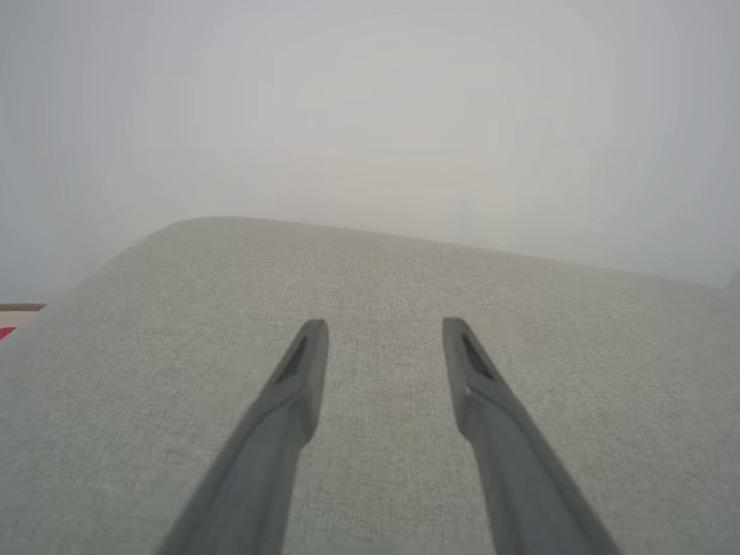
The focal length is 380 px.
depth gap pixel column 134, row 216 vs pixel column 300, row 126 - 4 inches
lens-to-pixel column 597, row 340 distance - 12 inches
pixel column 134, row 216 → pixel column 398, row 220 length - 20 inches
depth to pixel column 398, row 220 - 28 inches
